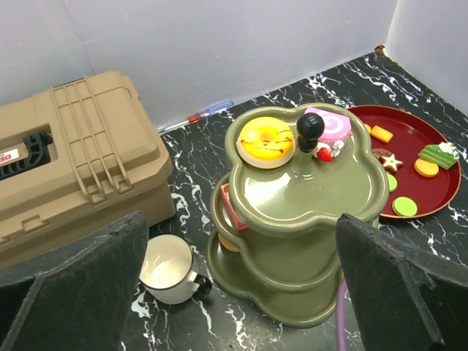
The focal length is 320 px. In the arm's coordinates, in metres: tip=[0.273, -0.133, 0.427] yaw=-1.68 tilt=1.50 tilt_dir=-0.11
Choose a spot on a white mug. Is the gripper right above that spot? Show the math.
White mug: pixel (167, 267)
Spot straight below the gripper: (240, 346)
Offset right in the picture ~ -0.109 m
Offset up in the picture ~ 0.091 m
Picture right, in the arm's axes = (cos(yaw), sin(yaw)) = (cos(-1.68), sin(-1.68)) = (-0.109, -0.994)
Picture up, in the arm's axes = (-sin(yaw), cos(yaw)) = (0.994, -0.109)
Move = offset right * picture right + offset up * picture up = -0.109 * (-0.109, -0.994) + 0.091 * (0.994, -0.109) = (0.102, 0.098) m
New position = tip + move = (0.273, -0.133) + (0.102, 0.098) = (0.375, -0.035) m
Distance to move = sqrt(0.102**2 + 0.098**2) = 0.141 m
Lined up (within 0.02 m)? 0.141 >= 0.02, so no
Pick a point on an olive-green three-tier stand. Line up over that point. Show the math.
Olive-green three-tier stand: pixel (307, 186)
Spot straight below the gripper: (240, 346)
Offset right in the picture ~ 0.075 m
Offset up in the picture ~ 0.131 m
Picture right, in the arm's axes = (cos(yaw), sin(yaw)) = (cos(-1.68), sin(-1.68)) = (-0.109, -0.994)
Picture up, in the arm's axes = (-sin(yaw), cos(yaw)) = (0.994, -0.109)
Move = offset right * picture right + offset up * picture up = 0.075 * (-0.109, -0.994) + 0.131 * (0.994, -0.109) = (0.122, -0.089) m
New position = tip + move = (0.273, -0.133) + (0.122, -0.089) = (0.395, -0.222) m
Distance to move = sqrt(0.122**2 + (-0.089)**2) = 0.151 m
Already lined up (within 0.02 m)? 0.151 >= 0.02, so no
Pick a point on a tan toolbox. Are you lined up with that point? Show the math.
Tan toolbox: pixel (51, 168)
Spot straight below the gripper: (240, 346)
Offset right in the picture ~ -0.251 m
Offset up in the picture ~ 0.178 m
Picture right, in the arm's axes = (cos(yaw), sin(yaw)) = (cos(-1.68), sin(-1.68)) = (-0.109, -0.994)
Picture up, in the arm's axes = (-sin(yaw), cos(yaw)) = (0.994, -0.109)
Move = offset right * picture right + offset up * picture up = -0.251 * (-0.109, -0.994) + 0.178 * (0.994, -0.109) = (0.204, 0.230) m
New position = tip + move = (0.273, -0.133) + (0.204, 0.230) = (0.477, 0.097) m
Distance to move = sqrt(0.204**2 + 0.230**2) = 0.307 m
Lined up (within 0.02 m)? 0.307 >= 0.02, so no
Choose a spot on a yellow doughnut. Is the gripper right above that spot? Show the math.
Yellow doughnut: pixel (265, 141)
Spot straight below the gripper: (240, 346)
Offset right in the picture ~ 0.027 m
Offset up in the picture ~ 0.177 m
Picture right, in the arm's axes = (cos(yaw), sin(yaw)) = (cos(-1.68), sin(-1.68)) = (-0.109, -0.994)
Picture up, in the arm's axes = (-sin(yaw), cos(yaw)) = (0.994, -0.109)
Move = offset right * picture right + offset up * picture up = 0.027 * (-0.109, -0.994) + 0.177 * (0.994, -0.109) = (0.173, -0.046) m
New position = tip + move = (0.273, -0.133) + (0.173, -0.046) = (0.446, -0.179) m
Distance to move = sqrt(0.173**2 + (-0.046)**2) = 0.179 m
Lined up (within 0.02 m)? 0.179 >= 0.02, so no
